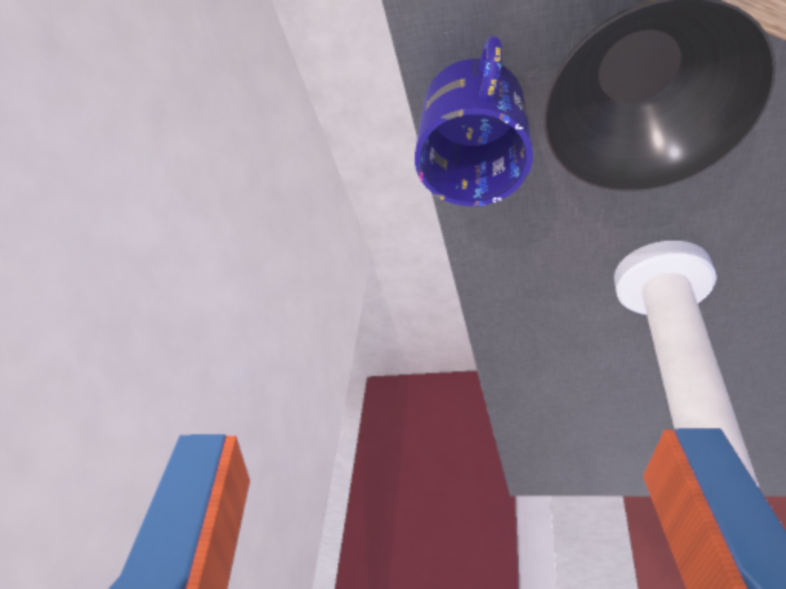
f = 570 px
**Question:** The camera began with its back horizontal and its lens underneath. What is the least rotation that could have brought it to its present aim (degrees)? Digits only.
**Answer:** 49

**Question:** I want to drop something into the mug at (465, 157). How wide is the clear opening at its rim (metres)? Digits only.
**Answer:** 0.076

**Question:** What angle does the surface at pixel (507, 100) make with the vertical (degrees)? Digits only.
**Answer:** 2

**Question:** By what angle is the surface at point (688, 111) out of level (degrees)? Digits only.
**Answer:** 46

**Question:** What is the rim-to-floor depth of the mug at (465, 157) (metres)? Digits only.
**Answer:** 0.070

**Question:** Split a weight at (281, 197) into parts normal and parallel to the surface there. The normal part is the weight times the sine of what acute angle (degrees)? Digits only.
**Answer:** 0

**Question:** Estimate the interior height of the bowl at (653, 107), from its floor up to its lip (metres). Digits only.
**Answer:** 0.053

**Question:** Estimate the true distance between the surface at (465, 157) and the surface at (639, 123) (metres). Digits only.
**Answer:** 0.134

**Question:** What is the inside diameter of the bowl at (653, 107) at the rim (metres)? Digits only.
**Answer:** 0.139

